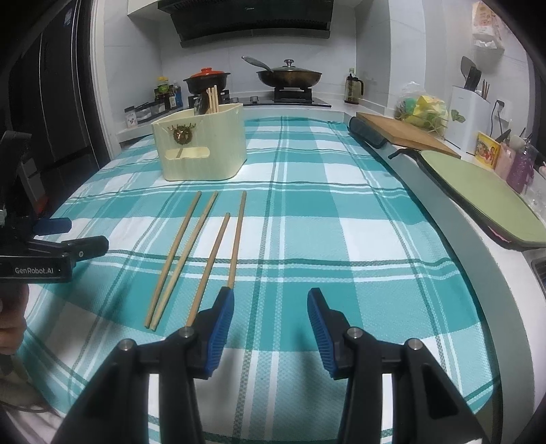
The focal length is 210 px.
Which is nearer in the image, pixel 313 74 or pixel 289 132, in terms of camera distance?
pixel 289 132

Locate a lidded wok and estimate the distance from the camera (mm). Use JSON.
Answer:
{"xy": [290, 77], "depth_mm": 726}

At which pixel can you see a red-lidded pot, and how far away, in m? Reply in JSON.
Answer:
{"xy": [206, 80], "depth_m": 0.772}

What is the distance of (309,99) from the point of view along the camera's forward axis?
2.703 ft

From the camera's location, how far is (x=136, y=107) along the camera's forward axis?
2.418 feet

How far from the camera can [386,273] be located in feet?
0.644

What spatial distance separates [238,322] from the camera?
168 millimetres

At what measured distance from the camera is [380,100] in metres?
0.727

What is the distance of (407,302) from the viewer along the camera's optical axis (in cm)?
16.7

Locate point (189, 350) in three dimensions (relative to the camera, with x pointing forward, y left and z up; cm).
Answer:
(7.0, 3.1, -4.5)

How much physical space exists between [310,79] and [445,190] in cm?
85.2

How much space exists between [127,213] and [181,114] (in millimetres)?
248

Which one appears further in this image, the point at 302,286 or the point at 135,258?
the point at 135,258

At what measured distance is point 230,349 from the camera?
0.490 feet

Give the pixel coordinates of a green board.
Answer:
(481, 194)

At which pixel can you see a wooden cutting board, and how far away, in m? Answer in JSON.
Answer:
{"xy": [405, 133], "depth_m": 0.382}

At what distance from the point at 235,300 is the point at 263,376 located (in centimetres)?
7.6

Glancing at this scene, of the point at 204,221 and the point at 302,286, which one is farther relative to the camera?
the point at 204,221

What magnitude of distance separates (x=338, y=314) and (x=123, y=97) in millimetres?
1212

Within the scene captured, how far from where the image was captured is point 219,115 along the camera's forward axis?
0.284 metres

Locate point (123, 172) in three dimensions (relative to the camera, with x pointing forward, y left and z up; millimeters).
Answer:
(446, 394, 172)
